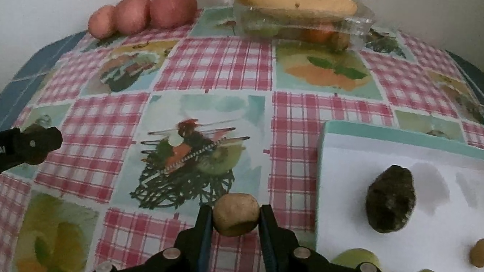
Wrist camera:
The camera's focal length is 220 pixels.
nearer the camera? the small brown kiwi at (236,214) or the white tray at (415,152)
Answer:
The small brown kiwi.
